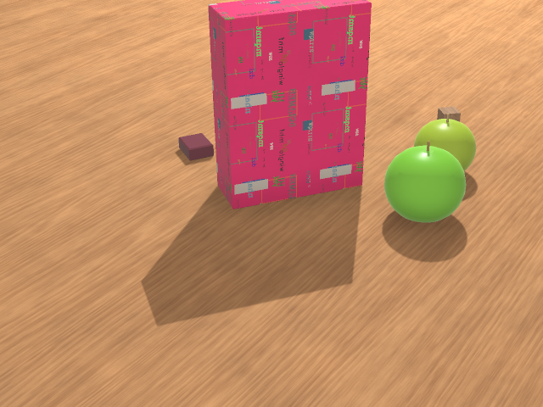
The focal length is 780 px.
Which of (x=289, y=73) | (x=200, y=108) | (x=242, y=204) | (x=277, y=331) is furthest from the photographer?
(x=200, y=108)

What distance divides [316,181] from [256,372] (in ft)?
0.967

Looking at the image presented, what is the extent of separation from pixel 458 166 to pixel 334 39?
17.7 cm

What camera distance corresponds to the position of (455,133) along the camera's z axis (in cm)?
85.6

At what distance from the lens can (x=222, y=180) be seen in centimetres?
85.3

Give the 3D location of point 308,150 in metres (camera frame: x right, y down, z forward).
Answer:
(0.039, -0.056, 0.830)

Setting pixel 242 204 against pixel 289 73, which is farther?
pixel 242 204

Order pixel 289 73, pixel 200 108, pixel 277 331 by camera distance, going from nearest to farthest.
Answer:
pixel 277 331 → pixel 289 73 → pixel 200 108

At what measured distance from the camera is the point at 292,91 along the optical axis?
31.13 inches

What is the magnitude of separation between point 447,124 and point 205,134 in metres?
0.311

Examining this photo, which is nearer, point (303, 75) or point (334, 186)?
point (303, 75)

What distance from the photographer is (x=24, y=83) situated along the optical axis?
3.853 feet

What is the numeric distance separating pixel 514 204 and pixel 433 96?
1.022ft

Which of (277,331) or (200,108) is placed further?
(200,108)

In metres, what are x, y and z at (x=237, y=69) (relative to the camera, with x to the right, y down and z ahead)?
(-0.033, -0.131, 0.759)

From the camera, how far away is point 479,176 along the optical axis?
0.892m

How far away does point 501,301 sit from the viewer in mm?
688

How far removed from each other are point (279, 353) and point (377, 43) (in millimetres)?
804

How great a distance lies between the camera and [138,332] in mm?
655

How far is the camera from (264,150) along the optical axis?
0.812m

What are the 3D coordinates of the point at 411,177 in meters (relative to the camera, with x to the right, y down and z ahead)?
(0.137, -0.025, 0.764)

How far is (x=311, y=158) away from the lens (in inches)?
32.92

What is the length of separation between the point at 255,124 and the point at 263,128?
0.40 inches
